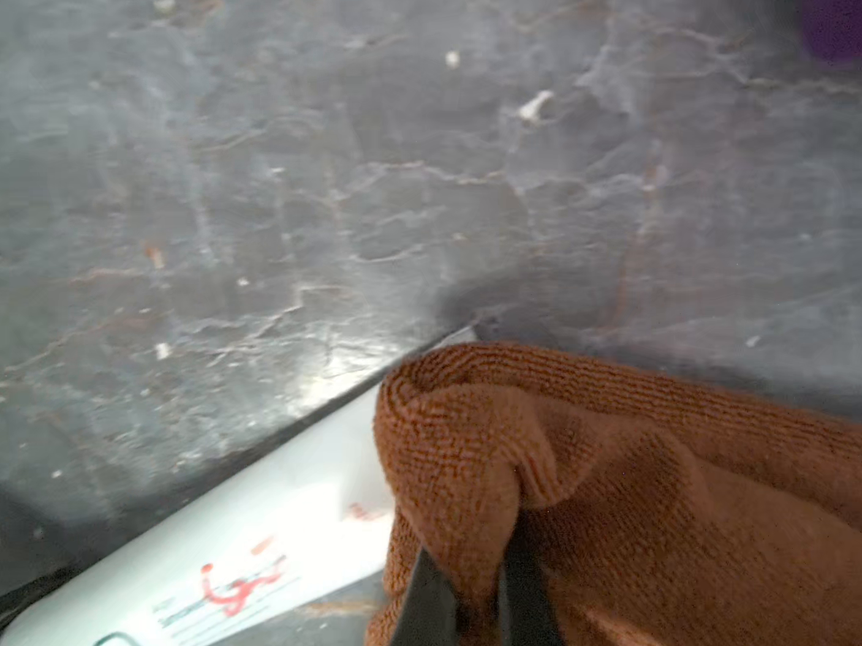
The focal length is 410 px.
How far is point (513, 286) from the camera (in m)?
0.101
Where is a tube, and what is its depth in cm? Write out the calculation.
Position in the image: (196, 582)
Edges: (171, 516), (243, 629)
Apparent size = sqrt((243 - 171)**2 + (629 - 516)**2) = 134 px
Actual size ~ 3.6 cm
Distance from the camera = focal length * actual size / apparent size = 410 * 3.6 / 134 = 11.0 cm
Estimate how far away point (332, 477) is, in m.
0.107
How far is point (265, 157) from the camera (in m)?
0.098
